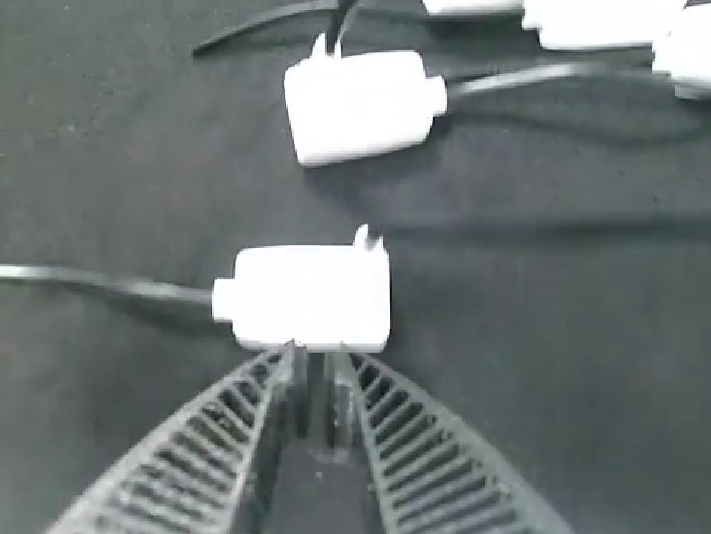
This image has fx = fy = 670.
> Range to the point at (670, 304)? A rough figure will do.
23 cm
> What distance is the point at (391, 344) from the camera at? A rough figure will do.
22 cm
> Distance between the point at (143, 482) and the point at (267, 39) please
A rough figure will do.
21 cm
> The point at (48, 189) — depth? A rough figure will do.
25 cm
> How far does the point at (58, 439) lie from the point of view of this shot? A rough figure will do.
22 cm
> Estimate how far from the lens the point at (143, 482) is. A rough figure will do.
9 cm
> The point at (302, 46) is how far from the camera? A rough figure will do.
26 cm
